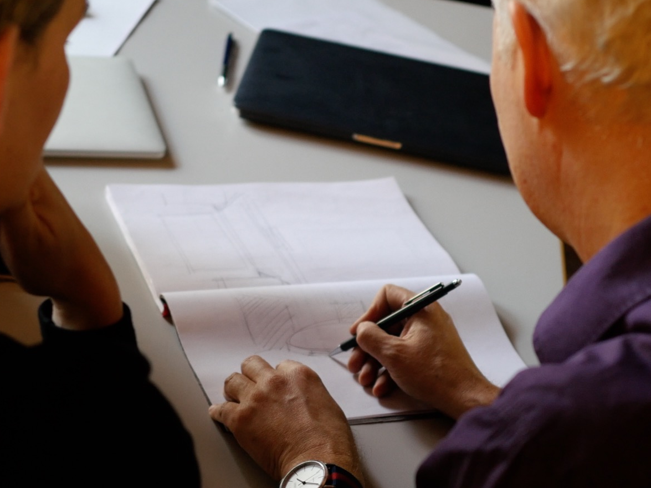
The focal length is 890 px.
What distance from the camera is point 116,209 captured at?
1.19 metres

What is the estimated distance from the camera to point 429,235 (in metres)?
1.30

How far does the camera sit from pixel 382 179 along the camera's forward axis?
4.58 feet

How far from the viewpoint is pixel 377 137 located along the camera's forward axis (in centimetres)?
145

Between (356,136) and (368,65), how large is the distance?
223 mm

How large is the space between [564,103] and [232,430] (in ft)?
1.49

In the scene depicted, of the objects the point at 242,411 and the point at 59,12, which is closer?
the point at 59,12

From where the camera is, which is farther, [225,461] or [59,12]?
[225,461]

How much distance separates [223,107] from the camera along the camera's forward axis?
4.83 feet

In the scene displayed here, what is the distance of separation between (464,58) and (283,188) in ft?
2.06

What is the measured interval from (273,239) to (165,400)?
528 mm

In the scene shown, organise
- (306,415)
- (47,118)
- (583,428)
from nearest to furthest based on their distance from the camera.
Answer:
(583,428) → (47,118) → (306,415)

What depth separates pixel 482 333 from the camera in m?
1.14

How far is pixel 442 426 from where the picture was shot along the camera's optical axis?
0.99m

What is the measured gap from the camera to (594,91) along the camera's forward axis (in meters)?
0.77

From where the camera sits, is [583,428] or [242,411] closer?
[583,428]

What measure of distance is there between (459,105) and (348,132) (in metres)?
0.24

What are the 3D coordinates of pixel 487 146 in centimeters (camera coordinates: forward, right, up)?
(148, 27, 16)

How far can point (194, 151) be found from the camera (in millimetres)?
1363

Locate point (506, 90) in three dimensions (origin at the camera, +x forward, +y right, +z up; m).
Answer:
(0.88, 0.18, 0.15)

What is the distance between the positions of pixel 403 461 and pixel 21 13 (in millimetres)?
572

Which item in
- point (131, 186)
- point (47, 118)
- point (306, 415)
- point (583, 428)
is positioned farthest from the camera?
point (131, 186)

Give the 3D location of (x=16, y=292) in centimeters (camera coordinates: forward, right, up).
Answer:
(102, -35, -6)
